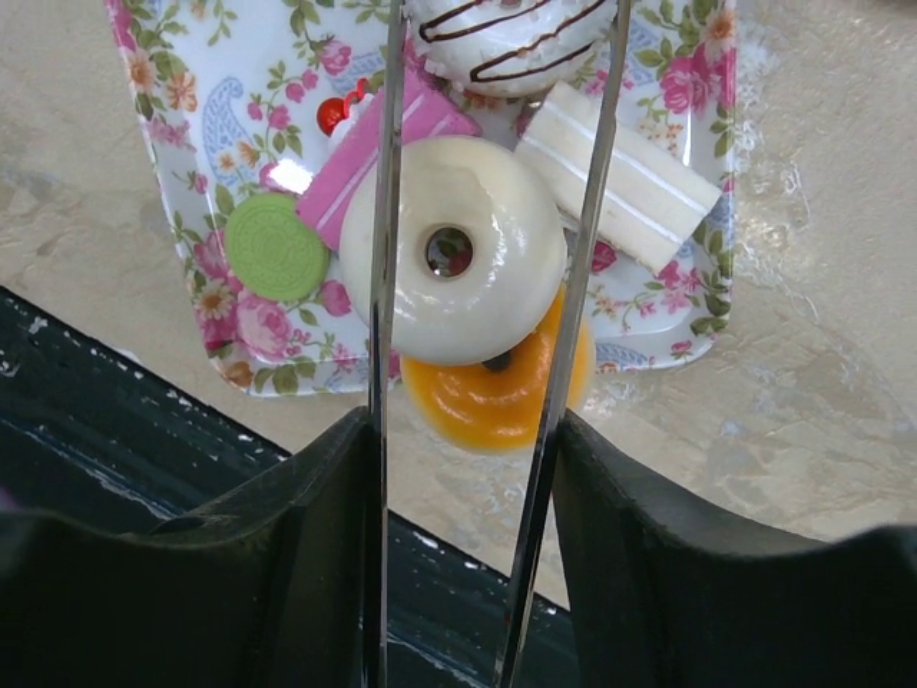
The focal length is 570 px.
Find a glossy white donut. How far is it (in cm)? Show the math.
Position in the image: (456, 265)
Edge pixels: (475, 362), (488, 140)
Apparent size = √((488 - 475)² + (362 - 140)²) = 222 px
Actual size ≈ 6.6 cm
Depth = focal length × actual size / apparent size = 570 × 6.6 / 222 = 16.9 cm
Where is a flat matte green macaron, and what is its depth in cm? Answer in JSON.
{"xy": [275, 247], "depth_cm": 22.7}
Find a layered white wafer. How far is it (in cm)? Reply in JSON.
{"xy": [616, 158], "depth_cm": 18.0}
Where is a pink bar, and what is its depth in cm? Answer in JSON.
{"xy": [358, 151], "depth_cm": 19.0}
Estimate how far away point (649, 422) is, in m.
0.244
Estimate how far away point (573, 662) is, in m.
0.289
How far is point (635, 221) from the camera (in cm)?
18.6
